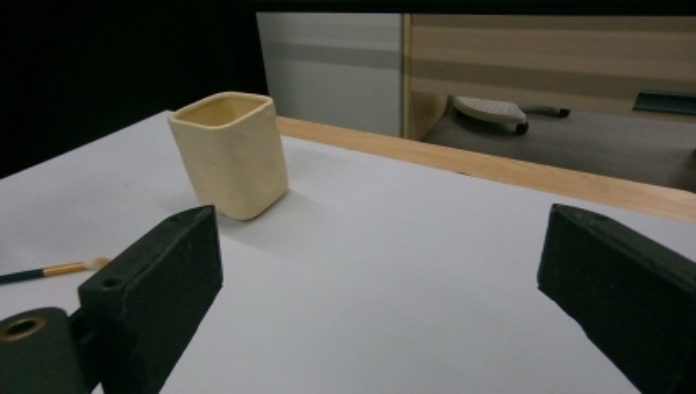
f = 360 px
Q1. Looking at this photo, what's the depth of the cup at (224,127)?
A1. 30.2 centimeters, roughly.

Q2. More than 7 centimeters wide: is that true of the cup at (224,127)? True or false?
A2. true

